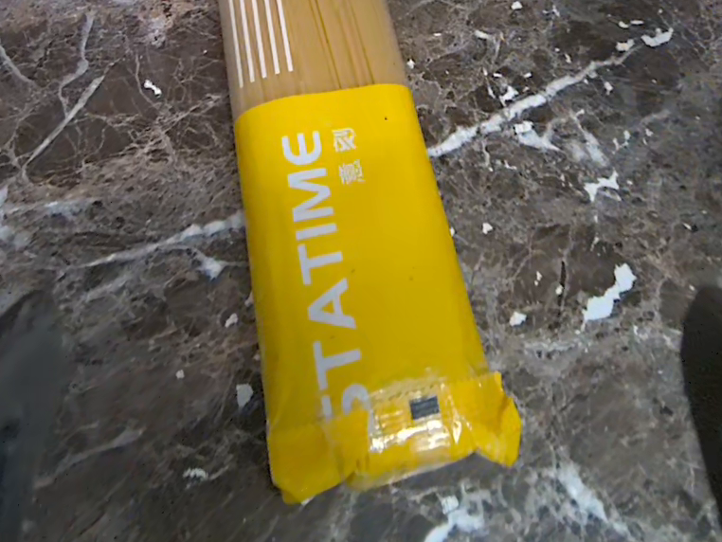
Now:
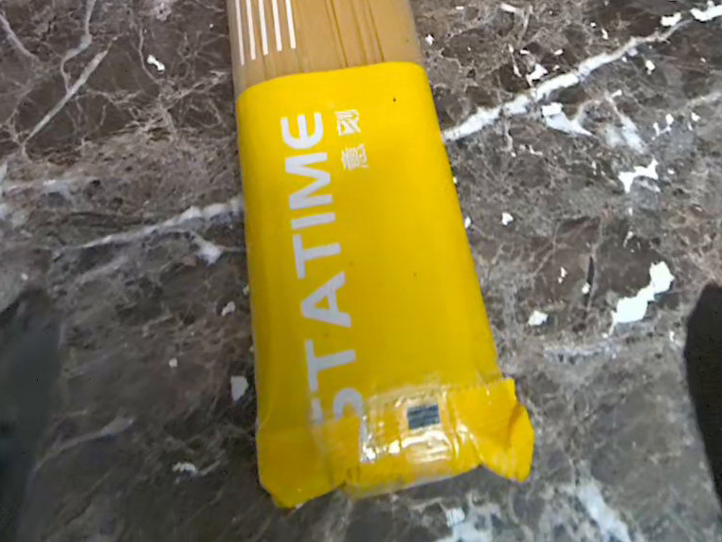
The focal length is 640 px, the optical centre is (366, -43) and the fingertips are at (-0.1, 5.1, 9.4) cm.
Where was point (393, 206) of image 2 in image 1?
[388, 217]
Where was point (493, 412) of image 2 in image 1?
[485, 402]
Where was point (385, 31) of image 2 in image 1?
[374, 55]
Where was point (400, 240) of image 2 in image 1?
[396, 247]
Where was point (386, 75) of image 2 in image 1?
[377, 95]
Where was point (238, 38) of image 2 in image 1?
[236, 62]
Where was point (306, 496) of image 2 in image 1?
[316, 490]
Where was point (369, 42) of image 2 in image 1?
[359, 65]
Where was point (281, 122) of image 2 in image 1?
[282, 141]
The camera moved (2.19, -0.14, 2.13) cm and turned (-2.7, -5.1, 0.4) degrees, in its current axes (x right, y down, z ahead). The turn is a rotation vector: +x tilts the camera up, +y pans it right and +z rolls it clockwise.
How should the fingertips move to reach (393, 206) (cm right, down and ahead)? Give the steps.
Same point in image 1: (388, 217)
Lens distortion: small
Corrected for the turn = (388, 217) rotated by (2.7, 5.1, -0.4) degrees = (446, 184)
Parallax in x = 446 - 393 = 53 px
Pixels from centre = 446 - 366 = 80 px
Depth = (focal length * move right - pixels from centre * move ahead) / parallax = (640 * 2.19 - 80 * 2.13) / 53 = (1401.6 - 170.4) / 53 = 1231.2 / 53 = 23.2 cm
Right of the camera: about 1.0 cm
Down from the camera: about 8.5 cm
Offset = (right, down, depth) - fingertips = (1.0, 8.5, 23.2) - (-0.1, 5.1, 9.4) = (1.1, 3.4, 13.8) cm
Between the fingers? no
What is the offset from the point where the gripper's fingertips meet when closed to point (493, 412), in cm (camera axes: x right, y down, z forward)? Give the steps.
Same point in image 1: (485, 402)
Lens distortion: small
Corrected for the turn = (485, 402) rotated by (2.7, 5.1, -0.4) degrees = (543, 366)
Parallax in x = 543 - 493 = 50 px
Pixels from centre = 543 - 366 = 177 px
Depth = (focal length * move right - pixels from centre * move ahead) / parallax = (640 * 2.19 - 177 * 2.13) / 50 = (1401.6 - 377.01) / 50 = 1024.59 / 50 = 20.5 cm
Right of the camera: about 4.1 cm
Down from the camera: about 13.7 cm
Offset = (right, down, depth) - fingertips = (4.1, 13.7, 20.5) - (-0.1, 5.1, 9.4) = (4.2, 8.6, 11.1) cm
Between the fingers? no
